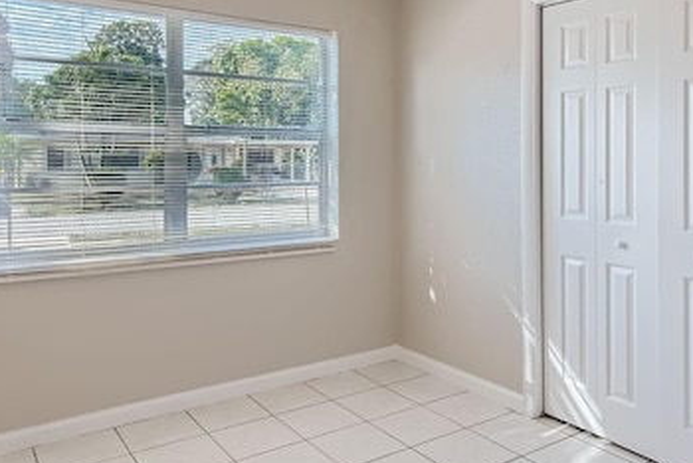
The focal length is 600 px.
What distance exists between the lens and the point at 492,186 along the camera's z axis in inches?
127

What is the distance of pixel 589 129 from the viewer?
107 inches

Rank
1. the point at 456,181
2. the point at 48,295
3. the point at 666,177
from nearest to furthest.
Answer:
1. the point at 666,177
2. the point at 48,295
3. the point at 456,181

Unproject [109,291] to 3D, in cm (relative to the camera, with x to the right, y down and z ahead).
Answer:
(-114, 28, 303)

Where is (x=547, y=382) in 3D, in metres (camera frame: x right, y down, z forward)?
(1.01, 0.74, 3.08)

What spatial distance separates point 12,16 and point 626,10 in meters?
2.73

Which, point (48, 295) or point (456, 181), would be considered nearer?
point (48, 295)

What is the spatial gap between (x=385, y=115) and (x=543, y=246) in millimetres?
1368

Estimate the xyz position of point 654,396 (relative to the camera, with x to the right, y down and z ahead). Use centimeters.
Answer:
(131, 69, 259)

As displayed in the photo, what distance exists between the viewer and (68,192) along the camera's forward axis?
9.49ft

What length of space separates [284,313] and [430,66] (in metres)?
1.70

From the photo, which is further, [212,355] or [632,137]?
[212,355]

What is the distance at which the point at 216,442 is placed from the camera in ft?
9.54

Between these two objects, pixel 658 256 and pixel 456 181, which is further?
pixel 456 181

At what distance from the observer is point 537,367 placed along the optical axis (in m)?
3.08

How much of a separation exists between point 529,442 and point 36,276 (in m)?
2.36

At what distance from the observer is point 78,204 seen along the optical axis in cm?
293

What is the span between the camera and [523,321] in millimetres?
3121

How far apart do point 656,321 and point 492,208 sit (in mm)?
999

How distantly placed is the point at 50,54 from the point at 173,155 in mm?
733

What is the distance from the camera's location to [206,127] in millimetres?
3240

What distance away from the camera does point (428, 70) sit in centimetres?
357

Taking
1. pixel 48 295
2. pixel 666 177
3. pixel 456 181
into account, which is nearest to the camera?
pixel 666 177
